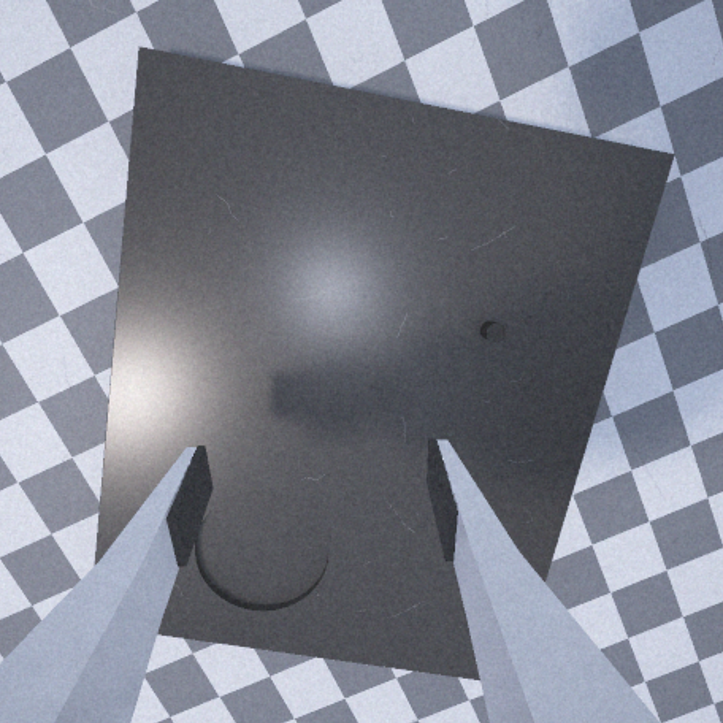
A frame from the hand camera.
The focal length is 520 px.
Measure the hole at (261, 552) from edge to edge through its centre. 5.3 cm.
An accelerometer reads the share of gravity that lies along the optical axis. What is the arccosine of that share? 11 deg.
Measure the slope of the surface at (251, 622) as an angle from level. 0 deg.
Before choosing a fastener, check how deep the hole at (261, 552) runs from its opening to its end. 0.4 cm.
